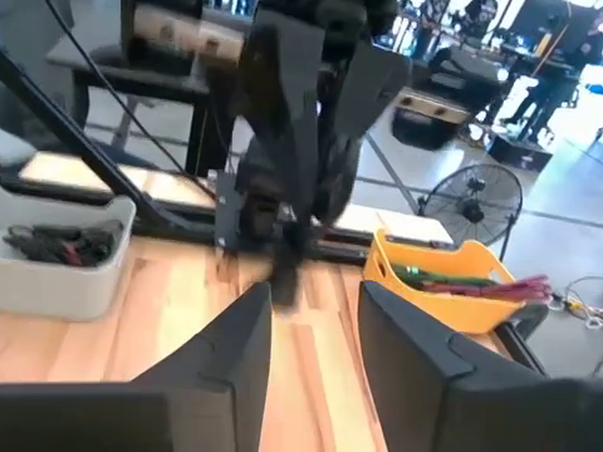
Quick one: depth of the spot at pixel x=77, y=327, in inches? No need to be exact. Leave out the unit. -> 16
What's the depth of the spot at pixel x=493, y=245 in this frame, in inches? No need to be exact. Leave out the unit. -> 97
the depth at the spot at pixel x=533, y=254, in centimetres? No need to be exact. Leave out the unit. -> 274
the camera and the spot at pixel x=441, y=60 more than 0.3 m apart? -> no
